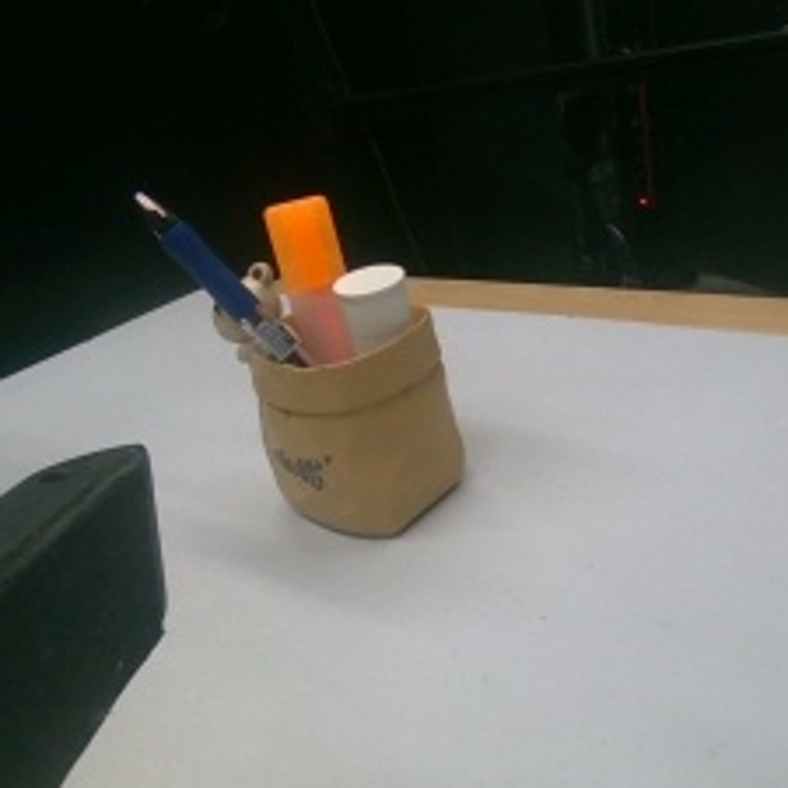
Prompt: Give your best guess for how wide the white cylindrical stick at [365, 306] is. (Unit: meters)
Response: 0.025 meters

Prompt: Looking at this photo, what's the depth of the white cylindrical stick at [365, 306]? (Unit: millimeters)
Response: 273 millimeters

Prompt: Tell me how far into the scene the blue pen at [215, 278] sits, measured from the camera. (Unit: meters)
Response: 0.271 meters

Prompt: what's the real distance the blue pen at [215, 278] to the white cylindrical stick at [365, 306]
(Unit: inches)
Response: 2.1 inches

